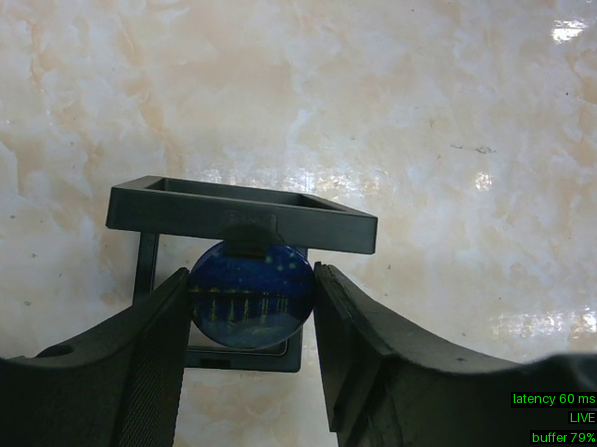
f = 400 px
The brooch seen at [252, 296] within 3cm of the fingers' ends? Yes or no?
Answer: Yes
